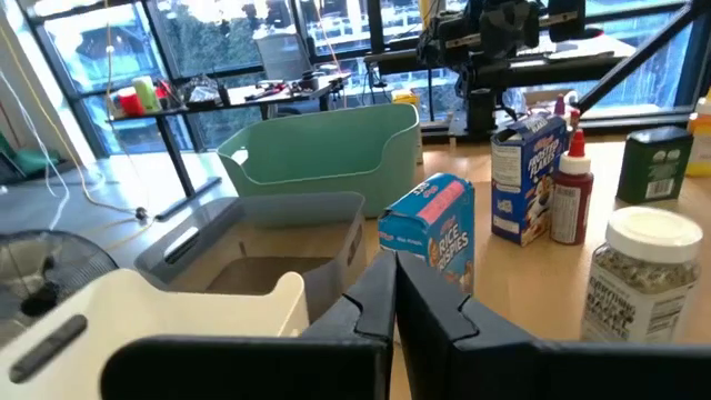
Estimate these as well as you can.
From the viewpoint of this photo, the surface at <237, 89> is 2370 millimeters away.
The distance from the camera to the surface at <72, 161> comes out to 3862 millimeters.
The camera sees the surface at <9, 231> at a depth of 2828 millimeters.
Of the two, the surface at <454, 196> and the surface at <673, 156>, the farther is the surface at <673, 156>.
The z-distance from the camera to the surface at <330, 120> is 593 millimeters.
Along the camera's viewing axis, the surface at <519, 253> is 380 millimeters out.
